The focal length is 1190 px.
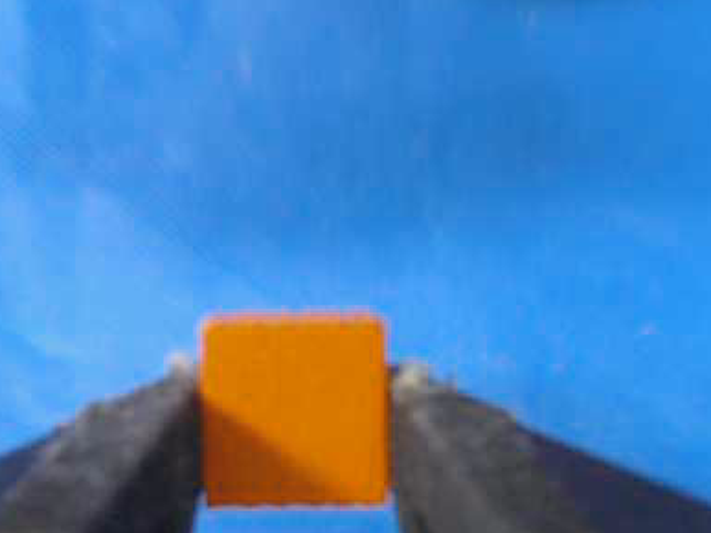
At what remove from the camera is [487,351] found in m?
0.242

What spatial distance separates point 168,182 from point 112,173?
0.036 feet

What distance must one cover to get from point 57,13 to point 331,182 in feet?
0.206

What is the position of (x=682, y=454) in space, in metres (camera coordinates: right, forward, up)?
(0.066, 0.244, -0.038)

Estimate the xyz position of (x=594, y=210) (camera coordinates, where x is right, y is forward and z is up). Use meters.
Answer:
(0.048, 0.242, 0.011)

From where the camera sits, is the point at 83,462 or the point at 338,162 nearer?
the point at 83,462

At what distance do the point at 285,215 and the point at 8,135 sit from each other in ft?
0.187

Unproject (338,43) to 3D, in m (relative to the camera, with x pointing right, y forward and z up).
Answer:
(-0.003, 0.238, 0.044)

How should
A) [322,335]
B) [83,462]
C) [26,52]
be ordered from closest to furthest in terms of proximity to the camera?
[83,462]
[322,335]
[26,52]

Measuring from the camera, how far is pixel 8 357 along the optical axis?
0.237 m

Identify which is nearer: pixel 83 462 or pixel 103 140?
pixel 83 462

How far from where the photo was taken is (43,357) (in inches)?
9.33

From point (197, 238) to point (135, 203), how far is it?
0.014m

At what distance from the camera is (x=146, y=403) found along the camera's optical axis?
0.444ft

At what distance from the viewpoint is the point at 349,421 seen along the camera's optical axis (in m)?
0.154

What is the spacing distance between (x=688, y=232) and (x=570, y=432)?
46mm

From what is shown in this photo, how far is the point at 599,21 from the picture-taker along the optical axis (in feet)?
0.789

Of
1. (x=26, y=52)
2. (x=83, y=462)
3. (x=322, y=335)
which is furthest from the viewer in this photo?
(x=26, y=52)

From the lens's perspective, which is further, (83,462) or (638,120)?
(638,120)

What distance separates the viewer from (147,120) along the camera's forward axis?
237 mm

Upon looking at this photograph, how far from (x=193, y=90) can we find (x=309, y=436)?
0.104 metres

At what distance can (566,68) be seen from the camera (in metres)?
0.241

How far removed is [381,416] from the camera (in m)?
0.154
